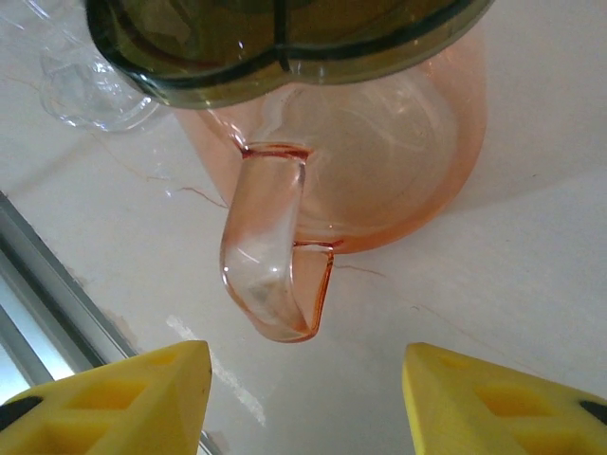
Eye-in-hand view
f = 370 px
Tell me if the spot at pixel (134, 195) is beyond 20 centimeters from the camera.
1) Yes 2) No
2) No

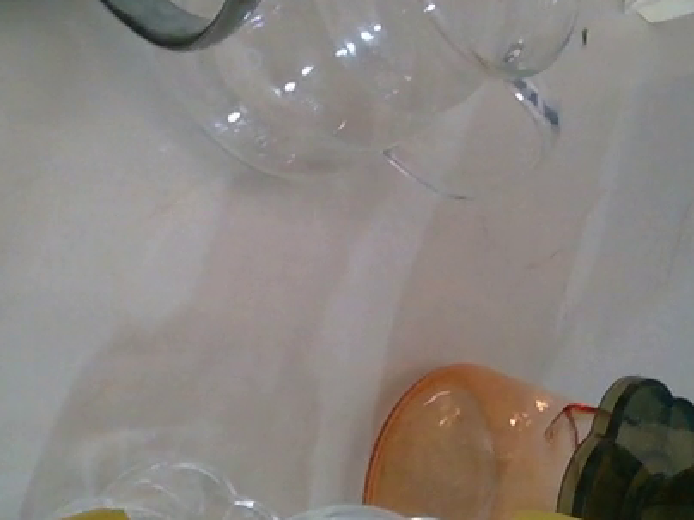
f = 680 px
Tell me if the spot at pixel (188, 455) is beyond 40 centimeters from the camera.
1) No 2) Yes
1) No

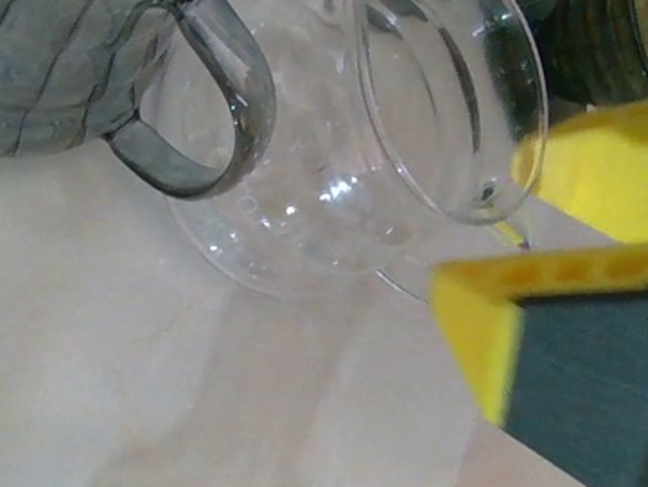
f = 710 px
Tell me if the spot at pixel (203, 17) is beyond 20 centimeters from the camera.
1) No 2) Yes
1) No

